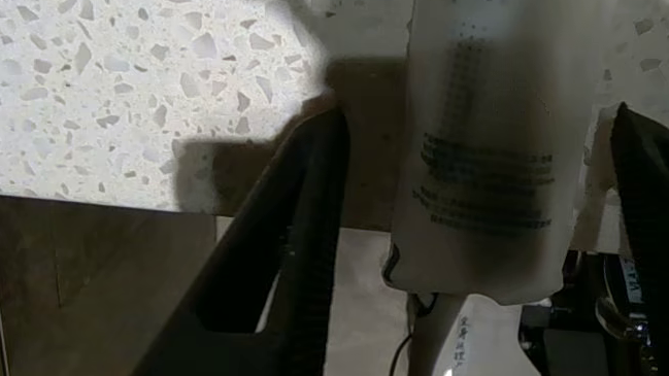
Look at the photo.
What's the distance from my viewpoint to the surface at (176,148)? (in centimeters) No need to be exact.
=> 14
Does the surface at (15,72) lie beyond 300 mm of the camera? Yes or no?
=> no
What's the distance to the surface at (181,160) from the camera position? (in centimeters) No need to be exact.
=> 15
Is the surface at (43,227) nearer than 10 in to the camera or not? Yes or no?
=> no
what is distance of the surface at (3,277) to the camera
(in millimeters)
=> 572
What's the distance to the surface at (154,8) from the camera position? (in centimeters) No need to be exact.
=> 13
